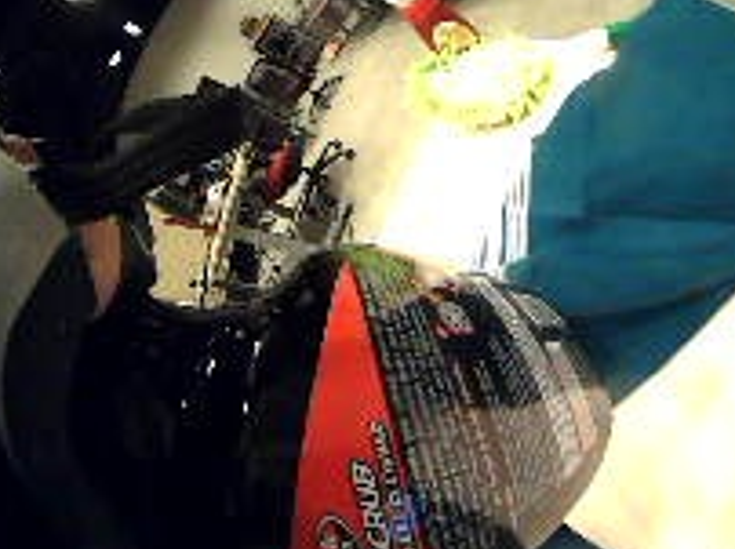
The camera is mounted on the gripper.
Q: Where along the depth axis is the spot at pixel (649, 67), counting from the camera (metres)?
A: 0.088 m
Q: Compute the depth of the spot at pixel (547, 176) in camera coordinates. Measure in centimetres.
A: 17.8 cm
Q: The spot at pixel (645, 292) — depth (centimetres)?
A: 11.1 cm
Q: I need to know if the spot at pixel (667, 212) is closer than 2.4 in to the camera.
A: no
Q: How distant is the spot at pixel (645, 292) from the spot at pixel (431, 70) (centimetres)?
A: 34.5 cm
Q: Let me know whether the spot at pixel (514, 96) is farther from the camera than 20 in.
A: no
